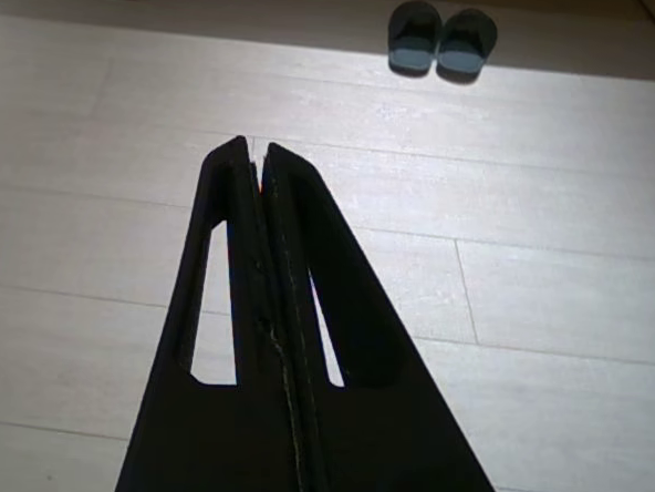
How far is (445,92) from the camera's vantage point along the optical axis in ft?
4.599

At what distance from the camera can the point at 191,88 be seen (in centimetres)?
128.3

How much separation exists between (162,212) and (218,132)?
0.196 meters

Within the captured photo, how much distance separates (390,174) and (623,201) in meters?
0.379

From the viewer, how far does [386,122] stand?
1307mm

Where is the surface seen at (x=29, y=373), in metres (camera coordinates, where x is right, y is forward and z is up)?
(-0.355, 0.821, -0.154)

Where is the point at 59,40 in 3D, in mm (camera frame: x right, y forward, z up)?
(-525, 1319, 404)

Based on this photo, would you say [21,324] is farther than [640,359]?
No

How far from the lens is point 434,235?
3.679 ft

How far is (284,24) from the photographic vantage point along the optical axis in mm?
1490

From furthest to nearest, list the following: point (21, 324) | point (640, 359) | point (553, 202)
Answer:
point (553, 202)
point (640, 359)
point (21, 324)

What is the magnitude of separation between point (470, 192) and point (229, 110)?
0.431m

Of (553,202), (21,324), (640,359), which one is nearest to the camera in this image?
(21,324)

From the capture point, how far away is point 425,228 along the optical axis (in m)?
1.126

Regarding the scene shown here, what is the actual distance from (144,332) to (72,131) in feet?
1.432

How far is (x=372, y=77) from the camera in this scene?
4.598 feet

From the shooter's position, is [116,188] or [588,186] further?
[588,186]

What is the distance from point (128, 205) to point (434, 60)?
2.432 feet

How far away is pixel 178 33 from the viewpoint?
140.6cm

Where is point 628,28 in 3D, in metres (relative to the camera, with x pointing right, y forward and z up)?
(0.667, 1.699, 0.492)

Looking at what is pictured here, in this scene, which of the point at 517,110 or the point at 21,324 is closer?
the point at 21,324

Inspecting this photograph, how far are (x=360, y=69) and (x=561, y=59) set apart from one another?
1.442 feet

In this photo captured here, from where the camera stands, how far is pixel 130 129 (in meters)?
1.170
